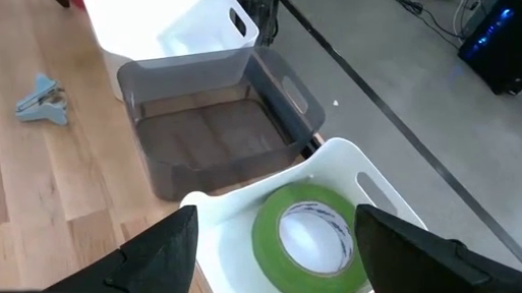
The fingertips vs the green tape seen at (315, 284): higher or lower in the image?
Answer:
higher
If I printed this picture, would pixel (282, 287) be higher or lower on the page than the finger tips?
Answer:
lower
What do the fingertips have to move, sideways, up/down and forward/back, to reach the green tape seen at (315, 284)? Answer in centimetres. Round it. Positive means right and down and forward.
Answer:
+5, +15, +15
